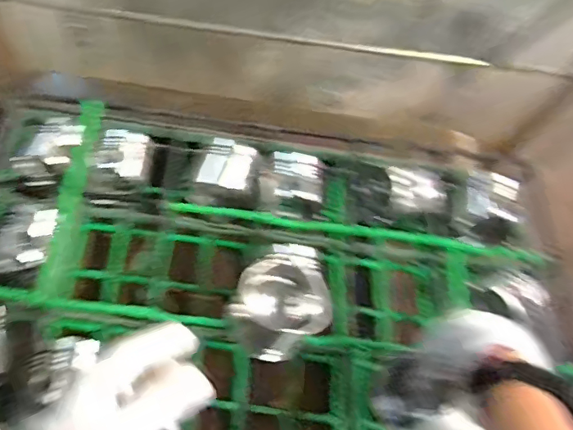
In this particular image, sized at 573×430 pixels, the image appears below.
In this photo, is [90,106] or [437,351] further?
[90,106]

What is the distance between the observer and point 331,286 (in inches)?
28.48

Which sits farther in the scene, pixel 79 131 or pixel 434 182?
pixel 434 182

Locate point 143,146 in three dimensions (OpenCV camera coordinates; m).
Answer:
(-0.210, -0.101, 0.714)

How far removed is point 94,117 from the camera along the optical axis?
716 millimetres

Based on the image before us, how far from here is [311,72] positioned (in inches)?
56.29

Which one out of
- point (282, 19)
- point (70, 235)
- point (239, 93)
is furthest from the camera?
point (239, 93)

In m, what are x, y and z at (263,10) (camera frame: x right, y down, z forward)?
(-0.068, -0.523, 1.317)

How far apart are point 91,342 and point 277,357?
22.7 cm

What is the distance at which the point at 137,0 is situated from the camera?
4.339 feet

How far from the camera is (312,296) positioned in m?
0.576

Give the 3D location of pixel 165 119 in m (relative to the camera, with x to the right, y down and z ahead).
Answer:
(-0.189, -0.148, 0.764)

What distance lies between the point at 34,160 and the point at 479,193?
2.125 feet

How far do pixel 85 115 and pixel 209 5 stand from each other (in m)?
0.761

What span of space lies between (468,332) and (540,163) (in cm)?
149.2

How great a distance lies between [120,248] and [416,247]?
422 mm

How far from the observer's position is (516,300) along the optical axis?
70.1 centimetres

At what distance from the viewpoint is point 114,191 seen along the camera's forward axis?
68.0cm

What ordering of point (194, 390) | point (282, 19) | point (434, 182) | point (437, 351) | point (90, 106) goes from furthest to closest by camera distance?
point (282, 19) → point (434, 182) → point (90, 106) → point (437, 351) → point (194, 390)

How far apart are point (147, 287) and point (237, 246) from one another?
145 millimetres

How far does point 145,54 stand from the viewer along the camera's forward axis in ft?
4.629

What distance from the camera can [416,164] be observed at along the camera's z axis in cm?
80.4

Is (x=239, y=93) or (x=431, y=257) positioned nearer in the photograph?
(x=431, y=257)
